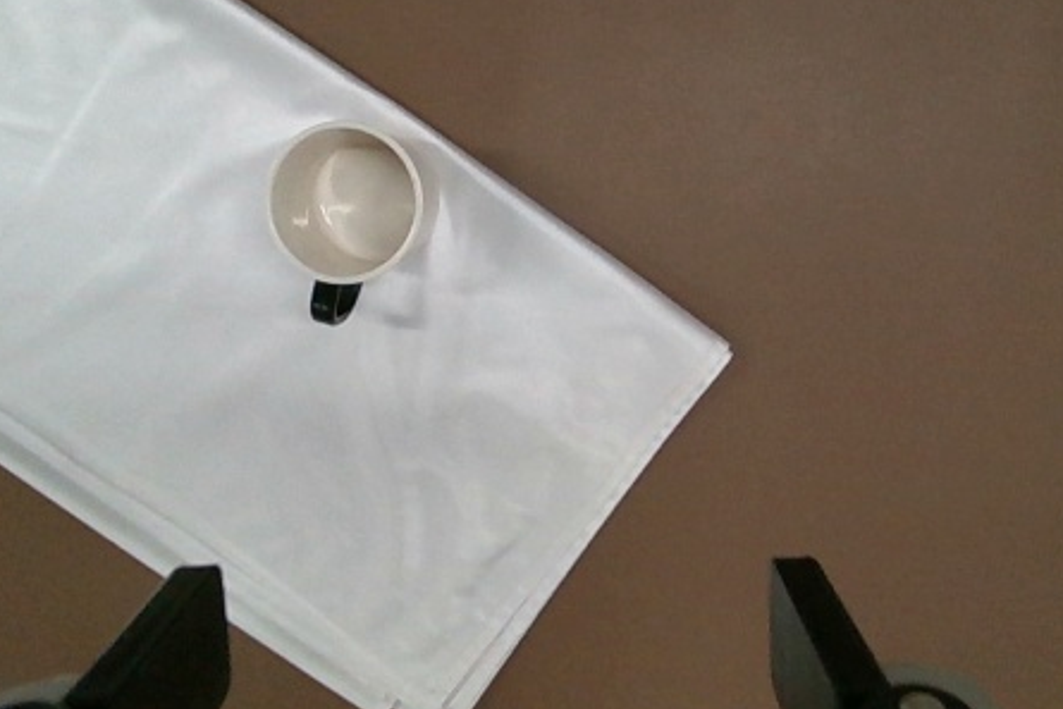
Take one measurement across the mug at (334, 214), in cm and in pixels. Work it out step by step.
Physical size ≈ 10.0 cm
Edge pixels: (294, 257), (400, 146)
Size in pixels = sqrt((400 - 294)^2 + (257 - 146)^2) = 153 px
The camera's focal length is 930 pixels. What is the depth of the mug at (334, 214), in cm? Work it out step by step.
Depth = focal length * physical size / size in pixels = 930 * 10.0 / 153 = 60.8 cm
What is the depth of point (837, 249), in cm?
60.9
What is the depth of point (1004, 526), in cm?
61.2
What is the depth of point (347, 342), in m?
0.623
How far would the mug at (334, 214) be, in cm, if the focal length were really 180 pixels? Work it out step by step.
Depth = focal length * physical size / size in pixels = 180 * 10.0 / 153 = 11.8 cm
